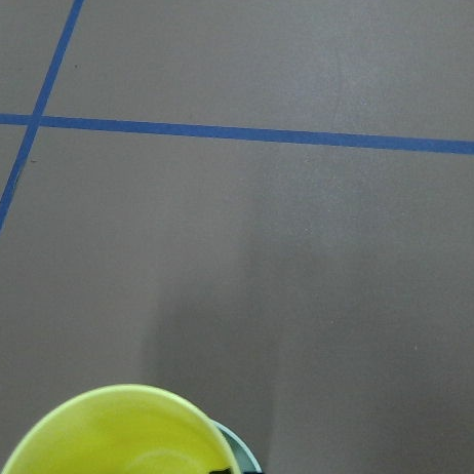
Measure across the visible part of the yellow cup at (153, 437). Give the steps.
Actual span ≈ 7.3 cm
Opposite edges: (24, 437), (224, 437)
Span in the image = 224 − 24 = 200 px
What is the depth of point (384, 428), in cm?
27.4
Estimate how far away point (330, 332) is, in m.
0.30
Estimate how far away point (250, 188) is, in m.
0.34
